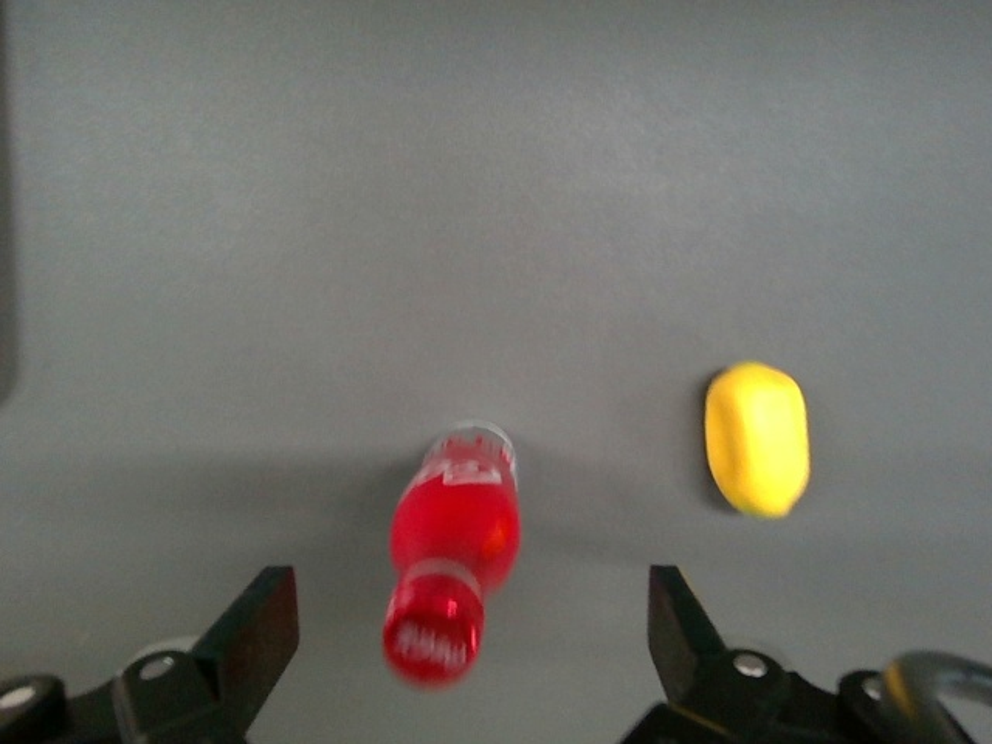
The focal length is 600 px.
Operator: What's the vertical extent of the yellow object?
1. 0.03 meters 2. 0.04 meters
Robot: 2.
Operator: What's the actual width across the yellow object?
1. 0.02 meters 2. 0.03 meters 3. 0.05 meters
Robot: 3.
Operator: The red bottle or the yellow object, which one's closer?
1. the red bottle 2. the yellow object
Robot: 1.
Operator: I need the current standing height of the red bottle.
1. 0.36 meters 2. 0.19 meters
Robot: 2.
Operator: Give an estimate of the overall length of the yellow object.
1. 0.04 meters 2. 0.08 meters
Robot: 2.
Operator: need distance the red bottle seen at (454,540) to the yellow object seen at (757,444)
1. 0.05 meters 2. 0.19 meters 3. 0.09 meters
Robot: 2.
